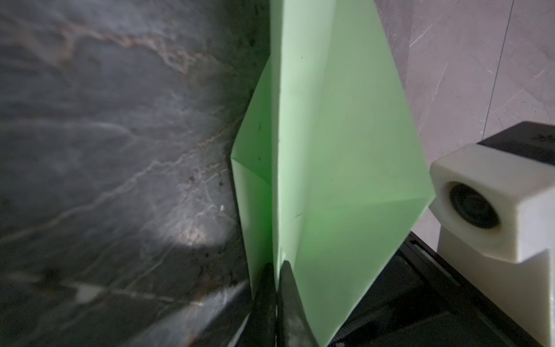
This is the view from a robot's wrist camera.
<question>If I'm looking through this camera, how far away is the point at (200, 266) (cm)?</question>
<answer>6.4 cm from the camera.</answer>
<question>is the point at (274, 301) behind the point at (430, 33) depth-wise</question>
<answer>no</answer>
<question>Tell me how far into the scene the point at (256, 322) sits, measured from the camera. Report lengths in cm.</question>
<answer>Roughly 6.4 cm.</answer>
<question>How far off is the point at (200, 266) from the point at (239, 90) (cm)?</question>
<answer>About 5.7 cm apart.</answer>
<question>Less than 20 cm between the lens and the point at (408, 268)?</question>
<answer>yes</answer>
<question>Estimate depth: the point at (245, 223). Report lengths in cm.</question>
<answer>The camera is 7.7 cm from the point at (245, 223).</answer>
